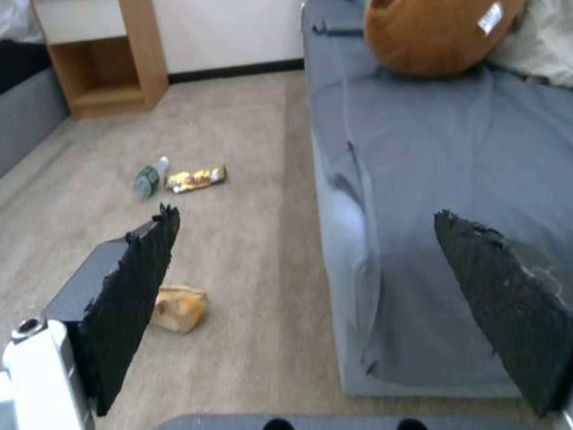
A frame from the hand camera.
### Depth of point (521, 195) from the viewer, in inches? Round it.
13 inches

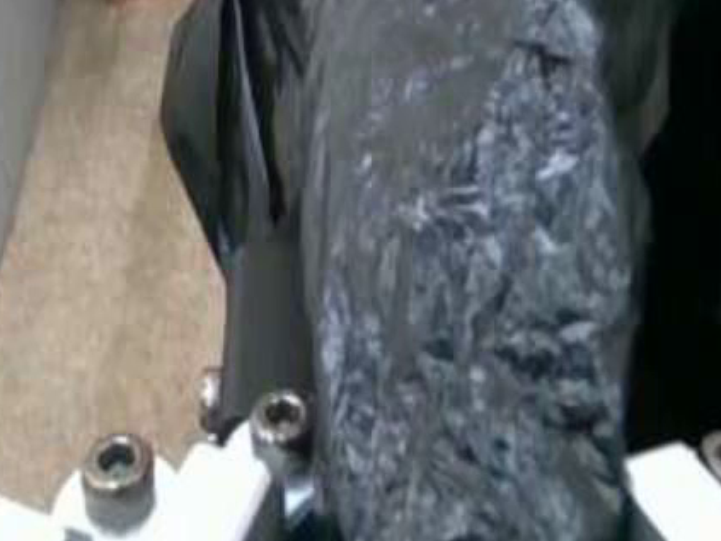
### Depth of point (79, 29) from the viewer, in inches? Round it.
40 inches

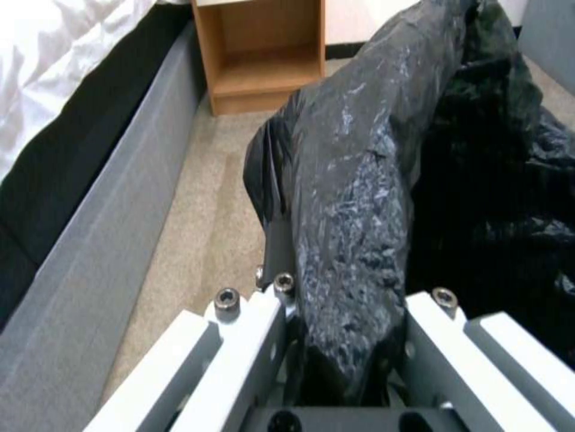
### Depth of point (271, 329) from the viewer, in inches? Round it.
3 inches

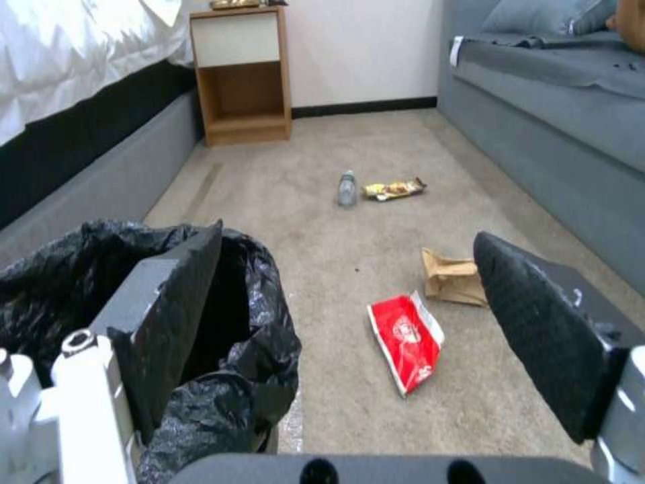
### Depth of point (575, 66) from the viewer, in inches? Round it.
31 inches

